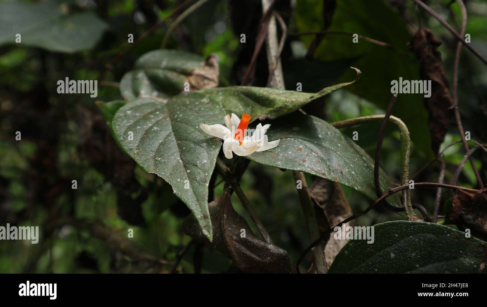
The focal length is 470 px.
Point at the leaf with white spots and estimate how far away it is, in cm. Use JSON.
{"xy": [267, 99], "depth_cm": 17.2}
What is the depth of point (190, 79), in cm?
23.0
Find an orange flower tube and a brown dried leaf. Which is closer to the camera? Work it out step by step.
Orange flower tube: at (242, 128), depth ≈ 16.2 cm
Brown dried leaf: at (438, 84), depth ≈ 20.9 cm
Depths: 16.2 < 20.9
Closer: orange flower tube
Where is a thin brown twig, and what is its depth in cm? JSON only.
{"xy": [372, 205], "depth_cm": 16.4}
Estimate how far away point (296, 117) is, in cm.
17.9
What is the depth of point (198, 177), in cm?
14.3
